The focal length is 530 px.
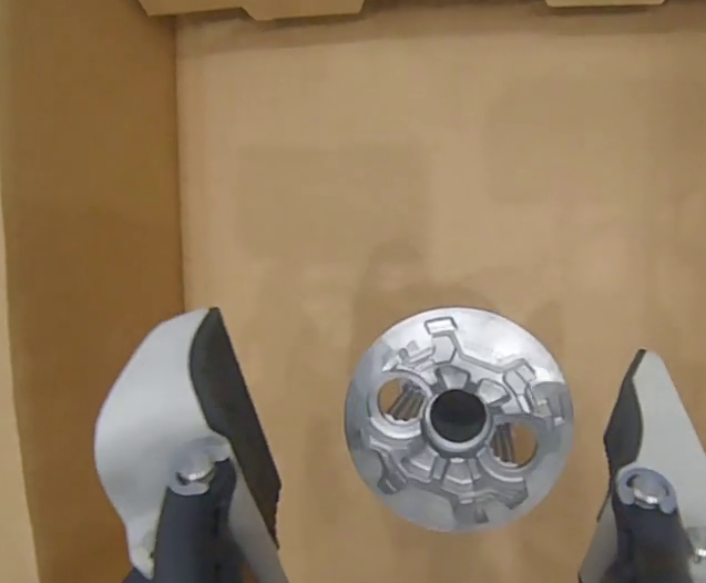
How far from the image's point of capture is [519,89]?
6.88 inches

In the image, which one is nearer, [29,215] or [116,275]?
[29,215]

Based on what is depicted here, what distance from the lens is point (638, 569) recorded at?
0.235 feet

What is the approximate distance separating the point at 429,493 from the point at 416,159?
4.30 inches

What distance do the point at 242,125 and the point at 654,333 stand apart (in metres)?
0.16

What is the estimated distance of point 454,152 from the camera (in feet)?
0.59

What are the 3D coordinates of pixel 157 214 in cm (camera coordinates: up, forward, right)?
(2.6, 18.7, -6.6)

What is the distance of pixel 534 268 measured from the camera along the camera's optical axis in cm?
17.5

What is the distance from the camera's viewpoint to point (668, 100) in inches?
6.48

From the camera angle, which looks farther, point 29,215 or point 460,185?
point 460,185

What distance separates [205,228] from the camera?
201 millimetres

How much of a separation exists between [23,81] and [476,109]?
129 millimetres

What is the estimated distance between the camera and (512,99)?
0.575 ft

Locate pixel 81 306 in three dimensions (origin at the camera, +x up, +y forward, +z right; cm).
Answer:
(-0.4, 15.6, -7.8)

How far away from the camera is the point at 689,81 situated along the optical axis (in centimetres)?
16.3

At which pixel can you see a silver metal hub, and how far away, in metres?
[458, 419], 0.132 metres

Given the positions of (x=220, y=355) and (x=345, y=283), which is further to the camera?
(x=345, y=283)

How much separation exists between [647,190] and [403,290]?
85 mm
